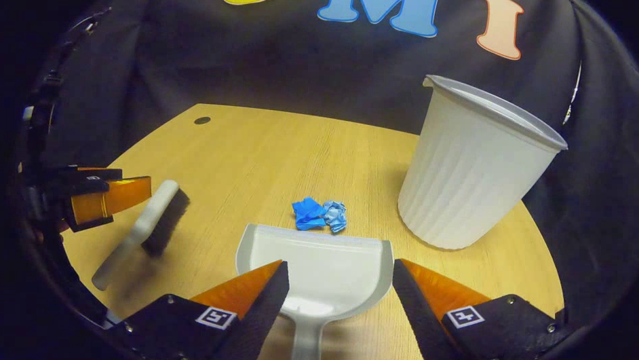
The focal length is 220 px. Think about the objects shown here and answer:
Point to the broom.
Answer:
(144,228)

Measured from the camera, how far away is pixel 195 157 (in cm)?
41.1

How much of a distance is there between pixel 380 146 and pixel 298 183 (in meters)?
0.241

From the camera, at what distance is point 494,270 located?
0.792ft

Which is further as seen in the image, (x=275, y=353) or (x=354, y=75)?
(x=354, y=75)

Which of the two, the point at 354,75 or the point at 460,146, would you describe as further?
the point at 354,75

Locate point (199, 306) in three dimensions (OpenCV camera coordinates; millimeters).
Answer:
(-53, 60, 70)

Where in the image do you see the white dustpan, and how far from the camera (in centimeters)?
(320,270), 24.1 centimeters

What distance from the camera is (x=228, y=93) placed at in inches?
23.01

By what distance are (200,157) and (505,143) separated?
1.596 feet

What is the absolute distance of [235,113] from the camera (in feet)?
1.917

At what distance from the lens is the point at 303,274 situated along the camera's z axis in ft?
0.770

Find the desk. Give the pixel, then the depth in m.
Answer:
[287, 153], 0.448 m

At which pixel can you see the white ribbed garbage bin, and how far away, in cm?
[477,171], 17.5 cm

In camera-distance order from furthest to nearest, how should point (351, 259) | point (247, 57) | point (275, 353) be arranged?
point (247, 57) → point (351, 259) → point (275, 353)

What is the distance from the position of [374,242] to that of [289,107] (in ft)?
1.569

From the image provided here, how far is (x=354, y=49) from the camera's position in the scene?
0.442 m

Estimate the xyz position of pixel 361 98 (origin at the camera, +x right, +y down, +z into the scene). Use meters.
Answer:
(0.104, -0.240, 0.534)

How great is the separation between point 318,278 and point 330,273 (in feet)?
0.053

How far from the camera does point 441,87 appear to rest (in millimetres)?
172

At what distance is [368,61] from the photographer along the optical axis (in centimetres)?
45.8
